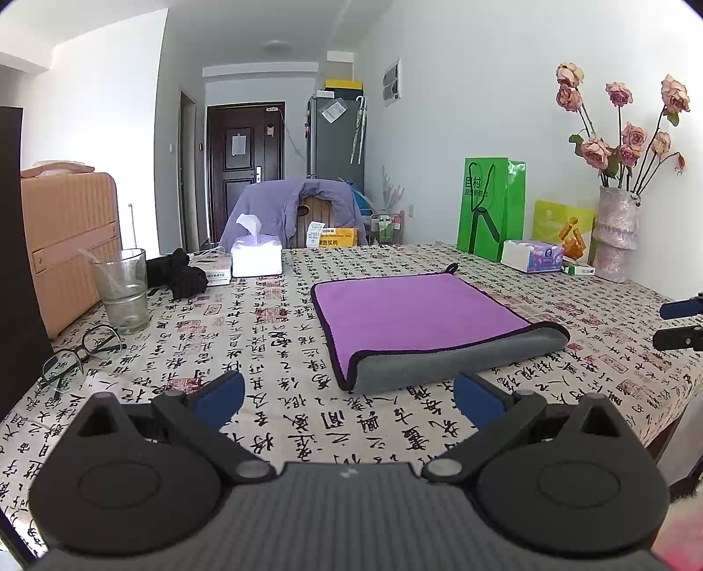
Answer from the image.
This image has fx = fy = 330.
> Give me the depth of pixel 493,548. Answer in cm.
About 3.6 cm.
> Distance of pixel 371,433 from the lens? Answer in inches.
About 9.7 in.
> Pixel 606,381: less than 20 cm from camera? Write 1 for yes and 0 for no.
0
